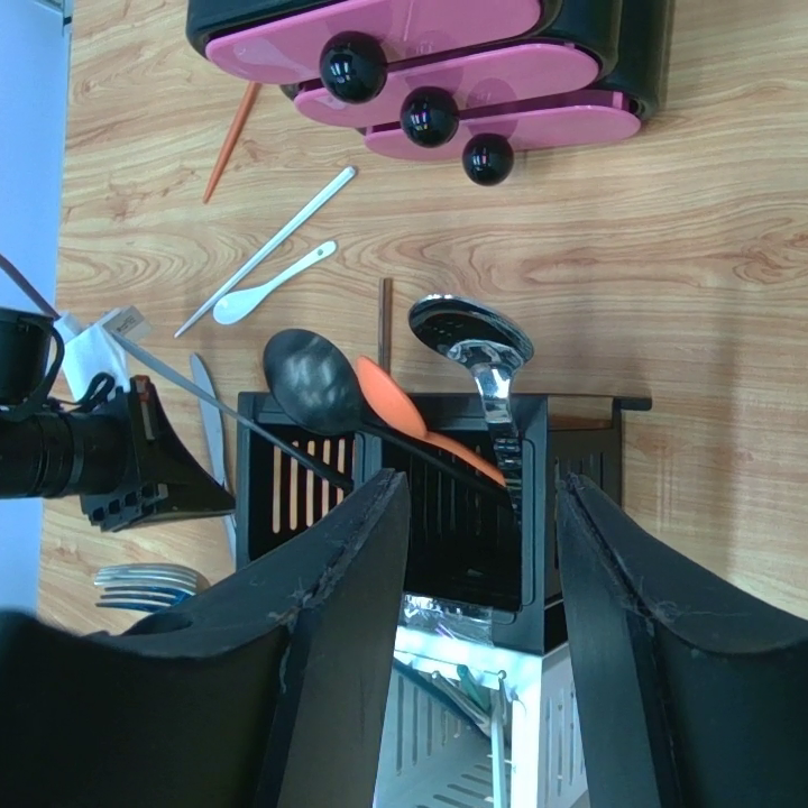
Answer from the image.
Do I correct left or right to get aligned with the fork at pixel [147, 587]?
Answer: Left
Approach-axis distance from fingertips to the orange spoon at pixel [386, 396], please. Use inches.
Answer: 4.4 in
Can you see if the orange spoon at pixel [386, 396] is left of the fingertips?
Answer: Yep
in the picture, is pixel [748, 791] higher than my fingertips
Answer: Nope
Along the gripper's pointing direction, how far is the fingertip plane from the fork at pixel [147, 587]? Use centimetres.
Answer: 7.3 cm
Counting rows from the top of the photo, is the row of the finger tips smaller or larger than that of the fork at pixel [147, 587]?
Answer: Smaller
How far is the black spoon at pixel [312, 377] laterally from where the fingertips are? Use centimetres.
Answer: 7.4 cm to the left
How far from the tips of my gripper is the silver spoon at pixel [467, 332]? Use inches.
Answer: 4.2 in
